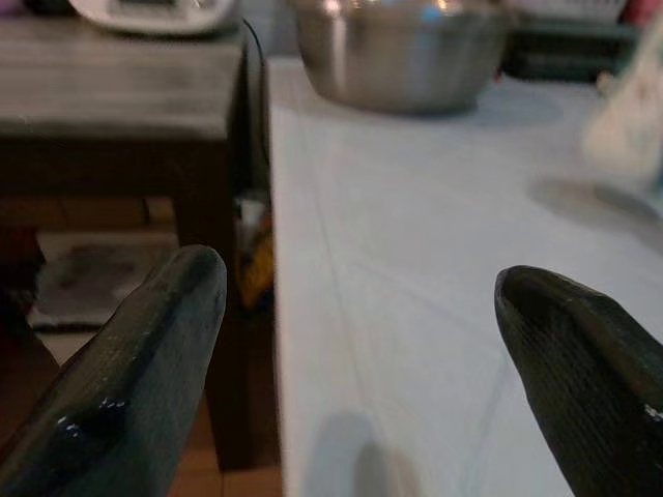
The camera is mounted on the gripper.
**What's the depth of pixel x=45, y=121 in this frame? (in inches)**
14.0

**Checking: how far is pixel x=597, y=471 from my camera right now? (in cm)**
6.6

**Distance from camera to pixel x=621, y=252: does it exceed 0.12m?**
Yes

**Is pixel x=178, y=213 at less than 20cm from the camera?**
No

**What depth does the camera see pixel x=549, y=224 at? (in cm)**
27.6

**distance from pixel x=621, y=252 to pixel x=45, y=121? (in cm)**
44.7

